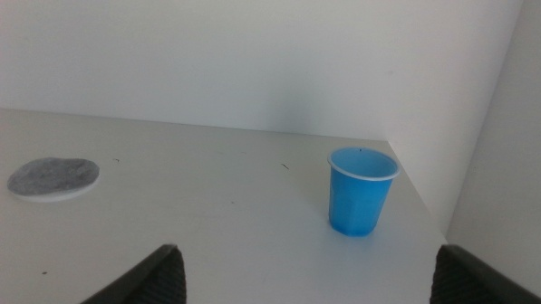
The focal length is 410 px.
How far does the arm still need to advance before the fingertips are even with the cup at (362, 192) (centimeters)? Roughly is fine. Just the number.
25
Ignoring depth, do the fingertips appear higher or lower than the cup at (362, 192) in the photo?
lower
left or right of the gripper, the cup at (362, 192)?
right
